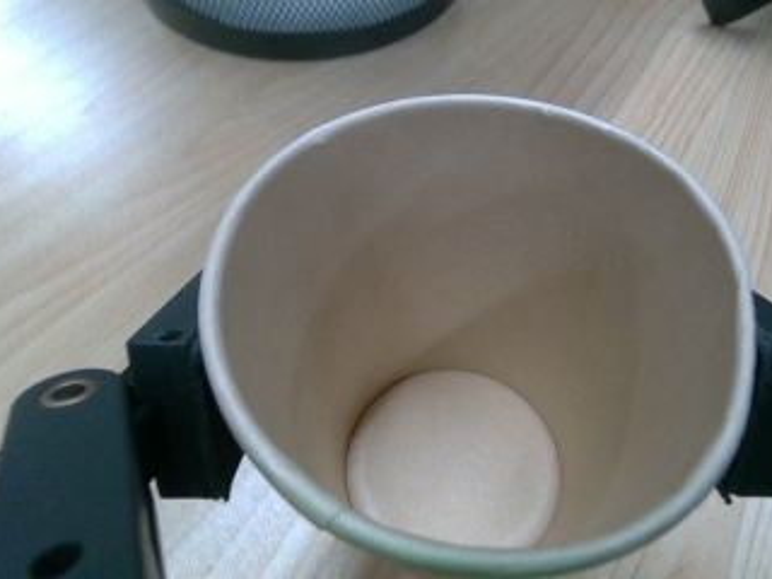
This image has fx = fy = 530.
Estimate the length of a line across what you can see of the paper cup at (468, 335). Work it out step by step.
True size ~ 7.4 cm
Opposite edges: (201, 335), (751, 335)
Size in pixels = 751 - 201 = 550 px
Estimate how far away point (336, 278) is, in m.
0.107
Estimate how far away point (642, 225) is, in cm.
9.0
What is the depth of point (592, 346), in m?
0.113
